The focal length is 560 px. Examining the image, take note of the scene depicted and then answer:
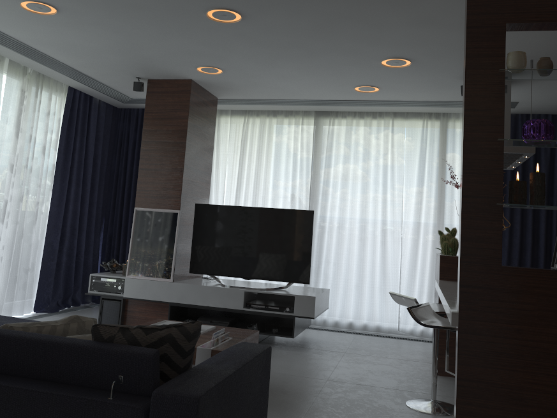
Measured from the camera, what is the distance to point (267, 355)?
280 cm

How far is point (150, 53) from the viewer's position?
193 inches

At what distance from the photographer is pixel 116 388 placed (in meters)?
2.10

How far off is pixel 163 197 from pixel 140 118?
6.81 feet

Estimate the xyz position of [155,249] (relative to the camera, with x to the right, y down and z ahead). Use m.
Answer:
(-1.22, 0.40, 5.64)

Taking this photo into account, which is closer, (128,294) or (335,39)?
(335,39)

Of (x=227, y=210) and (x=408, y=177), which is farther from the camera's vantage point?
(x=408, y=177)

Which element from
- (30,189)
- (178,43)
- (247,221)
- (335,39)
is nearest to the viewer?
(335,39)

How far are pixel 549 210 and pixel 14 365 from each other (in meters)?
5.66

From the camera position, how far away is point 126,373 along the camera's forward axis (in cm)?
208

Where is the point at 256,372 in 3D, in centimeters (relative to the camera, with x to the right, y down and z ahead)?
(-10, 74, 263)

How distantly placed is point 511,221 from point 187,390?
16.9 ft

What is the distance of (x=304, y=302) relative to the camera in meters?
5.23

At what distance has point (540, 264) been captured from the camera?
6119mm

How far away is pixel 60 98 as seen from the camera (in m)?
6.27

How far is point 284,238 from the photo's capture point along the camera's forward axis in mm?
5519

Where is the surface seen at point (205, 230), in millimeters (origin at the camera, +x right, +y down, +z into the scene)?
(-740, 215, 5718)

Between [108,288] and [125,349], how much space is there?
387cm

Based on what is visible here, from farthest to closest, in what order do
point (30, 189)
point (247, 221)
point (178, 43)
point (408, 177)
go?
point (408, 177) → point (30, 189) → point (247, 221) → point (178, 43)

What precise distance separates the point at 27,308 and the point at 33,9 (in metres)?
3.40

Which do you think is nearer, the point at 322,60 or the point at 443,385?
the point at 443,385

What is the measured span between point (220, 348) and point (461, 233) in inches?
65.3

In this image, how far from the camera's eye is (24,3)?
3.90m
